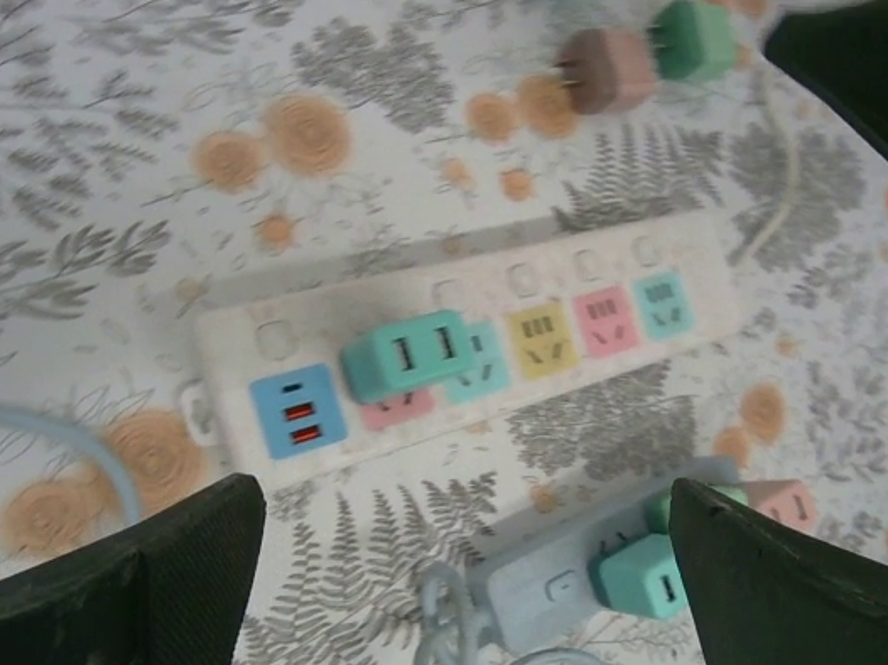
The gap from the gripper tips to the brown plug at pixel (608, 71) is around 32.3 centimeters.
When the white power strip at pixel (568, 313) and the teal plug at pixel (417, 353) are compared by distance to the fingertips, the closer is the teal plug.
